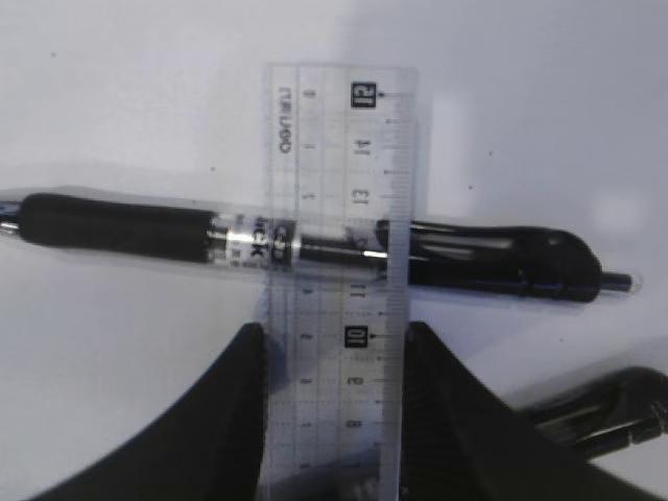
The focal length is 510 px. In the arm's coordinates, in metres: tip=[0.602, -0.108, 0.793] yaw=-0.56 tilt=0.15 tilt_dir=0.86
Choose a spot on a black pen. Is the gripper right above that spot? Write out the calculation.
Black pen: pixel (546, 263)
Spot straight below the gripper: (330, 338)
Error right in the picture: about 0.046 m
Error up in the picture: about 0.021 m
Picture right, in the arm's axes = (cos(yaw), sin(yaw)) = (cos(-0.56), sin(-0.56)) = (0.847, -0.531)
Picture up, in the arm's axes = (-sin(yaw), cos(yaw)) = (0.531, 0.847)
Move = error right * picture right + error up * picture up = 0.046 * (0.847, -0.531) + 0.021 * (0.531, 0.847) = (0.050, -0.007) m
Target = tip + move = (0.602, -0.108) + (0.050, -0.007) = (0.652, -0.115) m
Distance to move = sqrt(0.050^2 + (-0.007)^2) = 0.050 m
Lined up (within 0.02 m)? 0.050 >= 0.02, so no
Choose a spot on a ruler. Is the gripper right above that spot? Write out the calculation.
Ruler: pixel (339, 120)
Spot straight below the gripper: (330, 338)
Error right in the picture: about 0.001 m
Error up in the picture: about 0.050 m
Picture right, in the arm's axes = (cos(yaw), sin(yaw)) = (cos(-0.56), sin(-0.56)) = (0.847, -0.531)
Picture up, in the arm's axes = (-sin(yaw), cos(yaw)) = (0.531, 0.847)
Move = error right * picture right + error up * picture up = 0.001 * (0.847, -0.531) + 0.050 * (0.531, 0.847) = (0.027, 0.042) m
Target = tip + move = (0.602, -0.108) + (0.027, 0.042) = (0.629, -0.066) m
Distance to move = sqrt(0.027^2 + 0.042^2) = 0.050 m
Lined up (within 0.02 m)? 0.050 >= 0.02, so no
